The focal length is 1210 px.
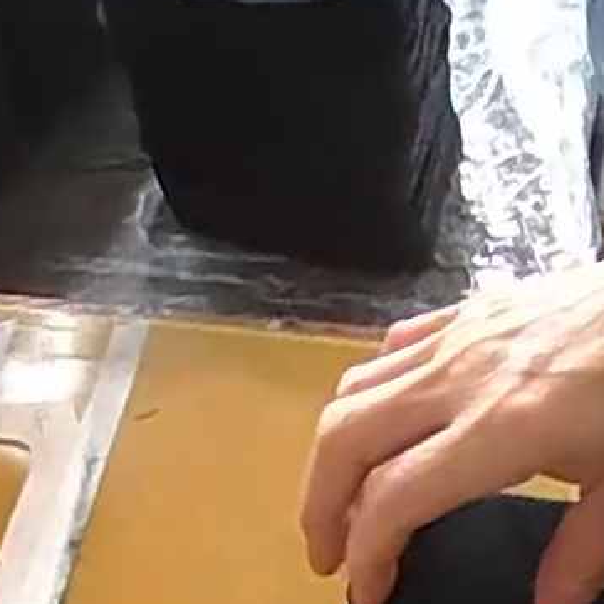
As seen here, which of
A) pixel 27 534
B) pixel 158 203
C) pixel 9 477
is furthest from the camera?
pixel 158 203

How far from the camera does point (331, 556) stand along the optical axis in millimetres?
375

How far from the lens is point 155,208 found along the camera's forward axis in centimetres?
62.7

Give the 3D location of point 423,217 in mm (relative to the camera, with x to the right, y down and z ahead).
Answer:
(58, -40, 574)

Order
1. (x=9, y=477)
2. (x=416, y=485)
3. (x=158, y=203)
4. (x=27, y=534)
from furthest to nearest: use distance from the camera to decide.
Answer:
(x=158, y=203)
(x=9, y=477)
(x=27, y=534)
(x=416, y=485)

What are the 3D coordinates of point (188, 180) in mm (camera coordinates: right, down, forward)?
(-59, -63, 626)

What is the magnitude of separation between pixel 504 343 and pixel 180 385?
0.184 meters

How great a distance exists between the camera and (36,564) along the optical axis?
449 millimetres

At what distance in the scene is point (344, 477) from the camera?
358 mm

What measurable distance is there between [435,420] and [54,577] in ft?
0.566

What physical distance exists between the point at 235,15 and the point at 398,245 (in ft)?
0.474

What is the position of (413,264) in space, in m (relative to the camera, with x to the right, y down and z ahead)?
(0.054, -0.018, 0.583)

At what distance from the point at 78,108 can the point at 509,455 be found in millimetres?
387

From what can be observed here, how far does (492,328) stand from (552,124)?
306 millimetres

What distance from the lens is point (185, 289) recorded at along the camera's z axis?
23.31 inches

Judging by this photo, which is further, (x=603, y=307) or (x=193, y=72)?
(x=193, y=72)

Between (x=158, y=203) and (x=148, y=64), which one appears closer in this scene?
(x=148, y=64)

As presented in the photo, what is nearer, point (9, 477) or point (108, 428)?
point (108, 428)

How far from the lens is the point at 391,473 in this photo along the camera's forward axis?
0.343 meters

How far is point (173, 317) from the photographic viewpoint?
0.520m

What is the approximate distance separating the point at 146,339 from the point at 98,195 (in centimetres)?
15.9

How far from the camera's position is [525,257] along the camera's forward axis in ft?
1.885

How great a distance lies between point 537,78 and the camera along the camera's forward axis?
658 millimetres
